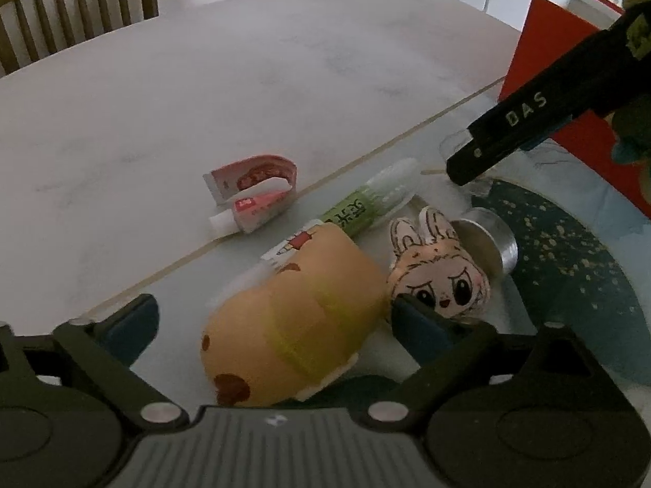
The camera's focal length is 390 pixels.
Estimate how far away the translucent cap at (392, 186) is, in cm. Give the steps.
True size: about 2.3 cm
Edge pixels: (381, 170), (404, 204)
Apparent size = sqrt((404 - 381)^2 + (204 - 170)^2) = 41 px
Depth = focal length * true size / apparent size = 390 * 2.3 / 41 = 21.9 cm
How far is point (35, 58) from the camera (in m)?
0.80
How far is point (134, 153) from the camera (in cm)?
23.9
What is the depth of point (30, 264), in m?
0.18
